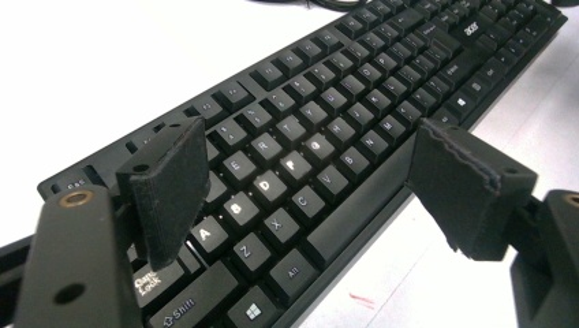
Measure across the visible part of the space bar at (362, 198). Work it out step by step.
Physical span ≈ 1.6 cm
Endpoints: (355, 191), (376, 212)
Span in the image = √((376 − 355)² + (212 − 191)²) = 30 px
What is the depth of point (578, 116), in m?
0.24
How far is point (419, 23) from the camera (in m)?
0.24
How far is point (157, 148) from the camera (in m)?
0.08
